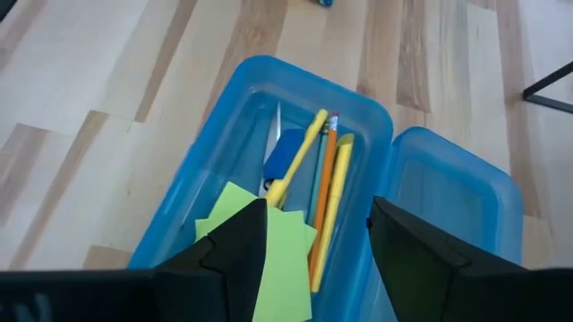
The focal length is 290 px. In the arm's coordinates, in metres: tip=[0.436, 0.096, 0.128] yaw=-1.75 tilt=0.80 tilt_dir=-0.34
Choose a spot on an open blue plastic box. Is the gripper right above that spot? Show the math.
Open blue plastic box: pixel (224, 98)
Going straight down, the gripper lands at: (280, 248)
Offset right in the image: about -0.048 m
Offset up in the image: about 0.111 m
Image right, in the arm's axes = (cos(yaw), sin(yaw)) = (cos(-1.75), sin(-1.75)) = (-0.178, -0.984)
Image up, in the arm's axes = (-sin(yaw), cos(yaw)) = (0.984, -0.178)
Move = offset right * image right + offset up * image up = -0.048 * (-0.178, -0.984) + 0.111 * (0.984, -0.178) = (0.118, 0.027) m
Goal = tip + move = (0.436, 0.096) + (0.118, 0.027) = (0.554, 0.123) m
Distance to move = sqrt(0.118^2 + 0.027^2) = 0.121 m
Lined up (within 0.02 m)? 0.121 >= 0.02, so no
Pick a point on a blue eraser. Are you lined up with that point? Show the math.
Blue eraser: pixel (286, 153)
Going straight down, the gripper lands at: (280, 248)
Offset right in the image: about 0.005 m
Offset up in the image: about 0.078 m
Image right, in the arm's axes = (cos(yaw), sin(yaw)) = (cos(-1.75), sin(-1.75)) = (-0.178, -0.984)
Image up, in the arm's axes = (-sin(yaw), cos(yaw)) = (0.984, -0.178)
Move = offset right * image right + offset up * image up = 0.005 * (-0.178, -0.984) + 0.078 * (0.984, -0.178) = (0.076, -0.019) m
Goal = tip + move = (0.436, 0.096) + (0.076, -0.019) = (0.512, 0.077) m
Distance to move = sqrt(0.076^2 + (-0.019)^2) = 0.078 m
Lined up (within 0.02 m)? 0.078 >= 0.02, so no
